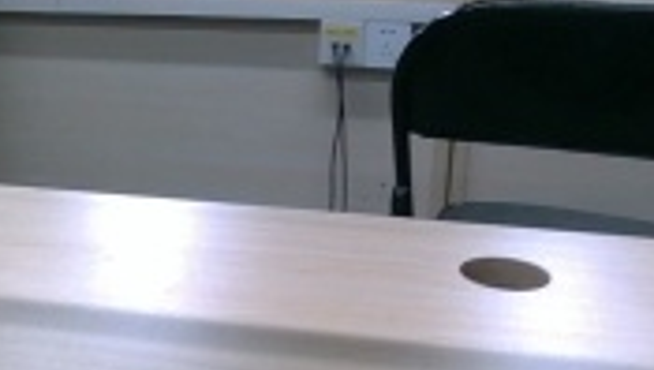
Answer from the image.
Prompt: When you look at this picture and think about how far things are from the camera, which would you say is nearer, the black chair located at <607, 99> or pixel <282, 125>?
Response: The black chair located at <607, 99>.

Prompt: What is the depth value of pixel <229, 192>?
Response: Approximately 5.4 feet.

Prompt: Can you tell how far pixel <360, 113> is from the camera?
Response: Approximately 5.2 feet.

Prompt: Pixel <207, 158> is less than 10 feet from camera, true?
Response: Yes.

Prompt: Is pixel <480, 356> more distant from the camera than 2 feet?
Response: No.

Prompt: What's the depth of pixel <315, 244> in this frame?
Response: Approximately 1.7 feet.

